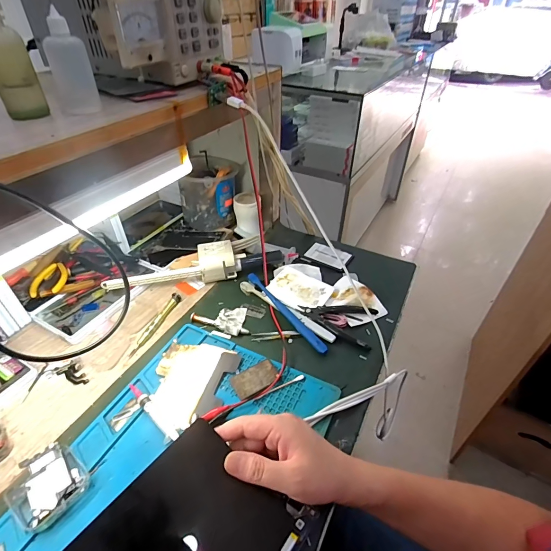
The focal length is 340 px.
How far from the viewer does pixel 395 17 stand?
215.1cm

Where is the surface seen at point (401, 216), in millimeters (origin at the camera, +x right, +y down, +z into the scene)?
(967, -453, 2604)

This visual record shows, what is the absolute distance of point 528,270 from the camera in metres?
1.094

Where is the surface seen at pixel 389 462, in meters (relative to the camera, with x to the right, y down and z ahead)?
(0.406, 0.667, 1.206)

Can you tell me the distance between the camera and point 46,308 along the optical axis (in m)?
0.544

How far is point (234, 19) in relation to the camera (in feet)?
6.443

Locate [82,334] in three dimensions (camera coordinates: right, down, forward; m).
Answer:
(-0.287, 0.088, 0.504)

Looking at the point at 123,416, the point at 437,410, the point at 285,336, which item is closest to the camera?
the point at 123,416

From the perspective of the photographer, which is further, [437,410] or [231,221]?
[437,410]

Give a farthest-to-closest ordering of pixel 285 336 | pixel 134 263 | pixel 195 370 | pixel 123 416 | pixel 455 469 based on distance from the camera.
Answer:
1. pixel 455 469
2. pixel 134 263
3. pixel 285 336
4. pixel 195 370
5. pixel 123 416

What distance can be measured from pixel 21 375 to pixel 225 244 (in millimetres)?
350

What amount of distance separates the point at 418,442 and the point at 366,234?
1.399m

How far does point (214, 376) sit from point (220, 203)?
355mm

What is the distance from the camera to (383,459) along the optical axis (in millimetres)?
1206

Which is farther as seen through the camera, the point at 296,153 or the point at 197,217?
the point at 296,153

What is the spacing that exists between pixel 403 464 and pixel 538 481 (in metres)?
0.400

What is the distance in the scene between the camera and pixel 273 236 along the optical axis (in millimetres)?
721

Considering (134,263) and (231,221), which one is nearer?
(134,263)

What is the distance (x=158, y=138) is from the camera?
37.7cm

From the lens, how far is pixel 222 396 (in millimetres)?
428

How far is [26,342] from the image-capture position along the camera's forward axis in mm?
505

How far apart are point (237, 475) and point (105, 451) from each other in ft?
0.588

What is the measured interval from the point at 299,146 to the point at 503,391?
3.432 feet
